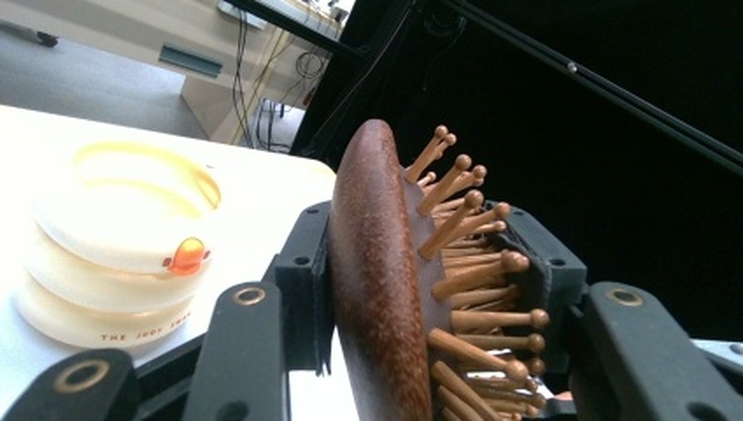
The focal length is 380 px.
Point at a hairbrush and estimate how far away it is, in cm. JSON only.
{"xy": [377, 271], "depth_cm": 7.1}
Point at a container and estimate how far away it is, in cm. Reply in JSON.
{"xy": [121, 237], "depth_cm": 18.2}
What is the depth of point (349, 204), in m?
0.084
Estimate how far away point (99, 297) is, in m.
0.198
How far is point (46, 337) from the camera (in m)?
0.215
